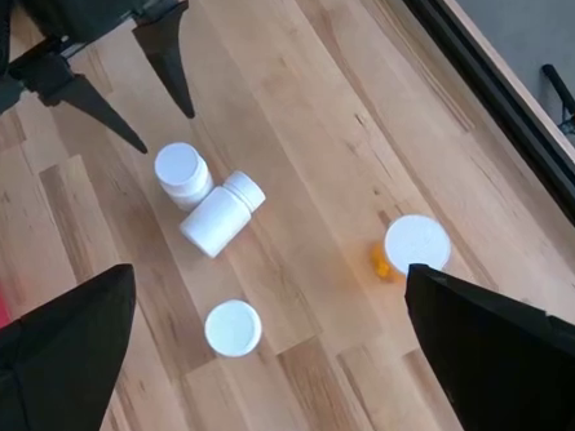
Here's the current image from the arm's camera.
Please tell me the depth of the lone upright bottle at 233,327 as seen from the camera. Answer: The lone upright bottle at 233,327 sits about 28.5 centimeters away.
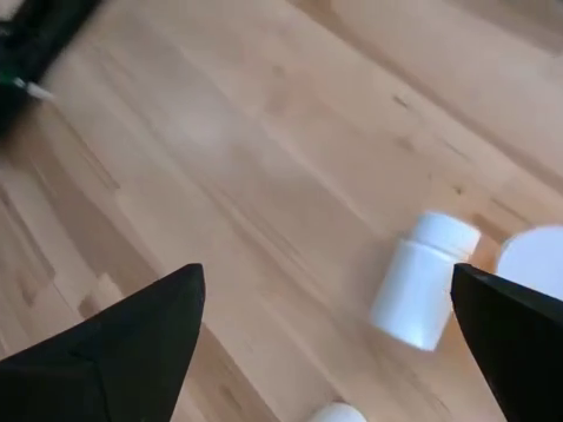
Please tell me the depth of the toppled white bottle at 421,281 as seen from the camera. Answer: The toppled white bottle at 421,281 sits about 20.0 centimeters away.
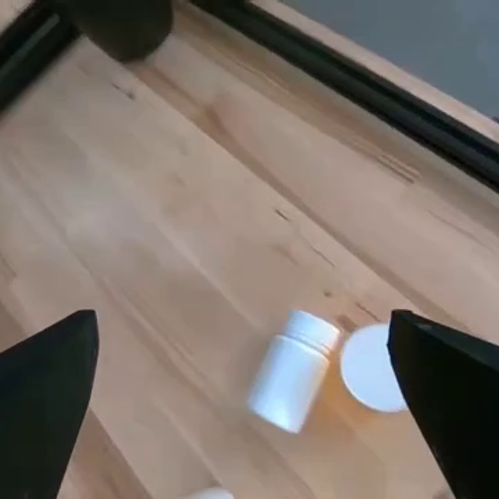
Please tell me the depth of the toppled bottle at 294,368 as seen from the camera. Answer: The toppled bottle at 294,368 sits about 27.5 centimeters away.
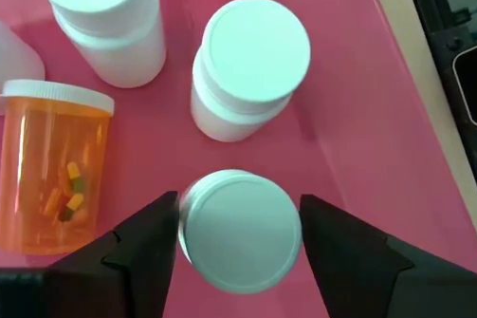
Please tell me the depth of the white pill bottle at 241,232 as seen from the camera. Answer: The white pill bottle at 241,232 sits about 9.2 centimeters away.
